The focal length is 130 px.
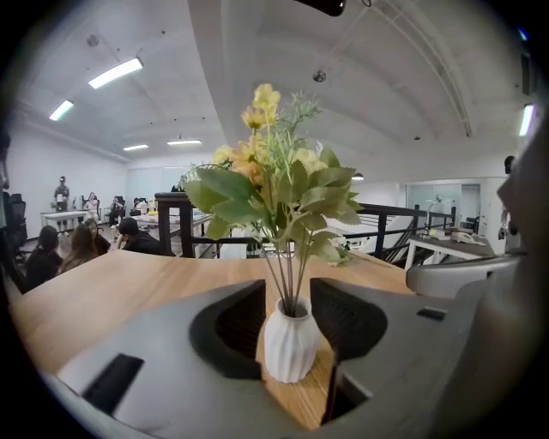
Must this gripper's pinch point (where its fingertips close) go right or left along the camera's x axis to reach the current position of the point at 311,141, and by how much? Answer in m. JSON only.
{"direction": "right", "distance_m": 1.089}

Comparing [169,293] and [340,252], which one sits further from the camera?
[340,252]

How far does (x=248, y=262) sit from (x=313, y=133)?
4.64 meters

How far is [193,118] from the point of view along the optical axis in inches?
120.78

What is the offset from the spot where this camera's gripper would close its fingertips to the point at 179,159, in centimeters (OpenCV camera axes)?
(-406.7, -240.8, 404.0)

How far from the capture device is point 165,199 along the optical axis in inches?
21.64

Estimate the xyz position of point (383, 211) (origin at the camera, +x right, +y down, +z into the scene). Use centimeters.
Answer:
(84.0, -6.3, 92.4)

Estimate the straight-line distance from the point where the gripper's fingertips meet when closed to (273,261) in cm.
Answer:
39.5

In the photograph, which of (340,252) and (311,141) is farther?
(311,141)

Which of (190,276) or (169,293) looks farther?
(190,276)

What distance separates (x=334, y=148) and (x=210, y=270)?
572.7 centimetres

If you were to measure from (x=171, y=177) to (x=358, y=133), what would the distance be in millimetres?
7058

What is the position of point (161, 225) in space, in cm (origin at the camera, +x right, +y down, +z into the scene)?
(-66.1, 3.4, 56.8)

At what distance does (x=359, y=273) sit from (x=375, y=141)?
549.2 cm

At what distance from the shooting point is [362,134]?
137.35 inches

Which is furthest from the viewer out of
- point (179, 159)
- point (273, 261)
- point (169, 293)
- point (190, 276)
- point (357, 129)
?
point (179, 159)

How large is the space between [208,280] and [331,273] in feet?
1.32

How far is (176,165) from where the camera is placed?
4163 mm

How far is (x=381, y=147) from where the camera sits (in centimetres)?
401.3

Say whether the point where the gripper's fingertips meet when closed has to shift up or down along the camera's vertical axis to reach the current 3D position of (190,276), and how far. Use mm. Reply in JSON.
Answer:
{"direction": "down", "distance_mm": 131}

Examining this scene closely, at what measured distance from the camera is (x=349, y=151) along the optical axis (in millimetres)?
4706

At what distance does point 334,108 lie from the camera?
2608 millimetres

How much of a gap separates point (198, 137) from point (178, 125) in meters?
0.94

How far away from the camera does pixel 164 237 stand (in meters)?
0.58

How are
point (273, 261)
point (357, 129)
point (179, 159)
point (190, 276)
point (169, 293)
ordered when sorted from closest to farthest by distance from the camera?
point (169, 293), point (190, 276), point (273, 261), point (357, 129), point (179, 159)

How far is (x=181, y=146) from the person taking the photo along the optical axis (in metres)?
3.98

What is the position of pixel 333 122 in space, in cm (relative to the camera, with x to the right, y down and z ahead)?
(150.3, -283.5, 315.1)
